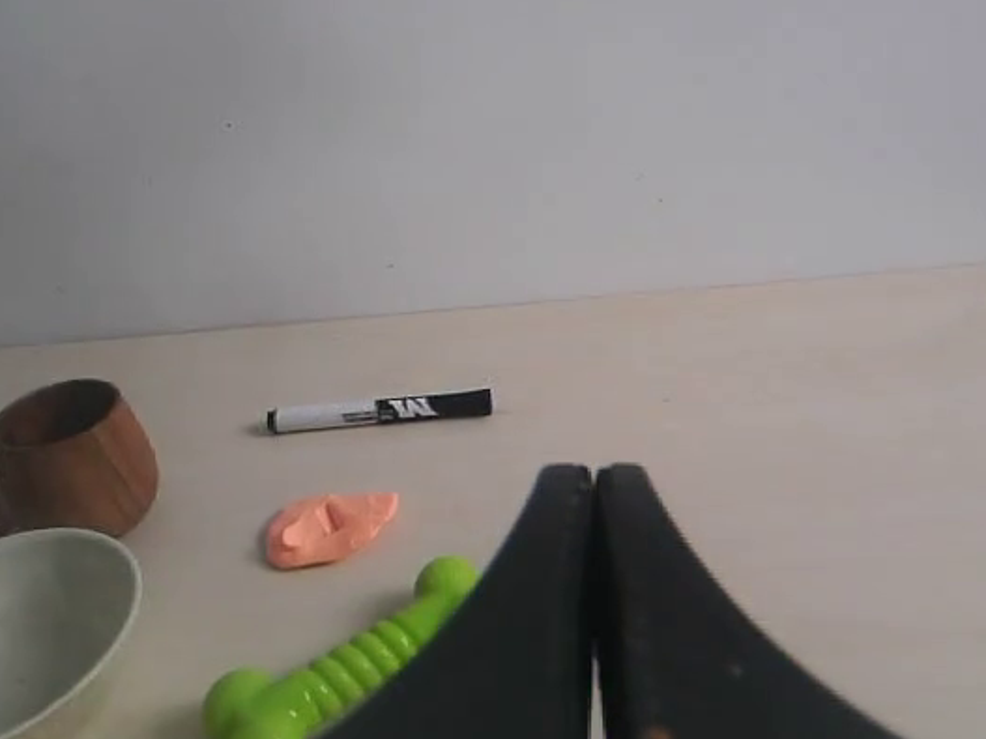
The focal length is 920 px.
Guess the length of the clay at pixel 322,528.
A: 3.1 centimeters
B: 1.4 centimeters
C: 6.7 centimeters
C
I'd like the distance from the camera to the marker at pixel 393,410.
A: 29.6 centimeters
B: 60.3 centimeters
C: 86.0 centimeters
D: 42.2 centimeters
B
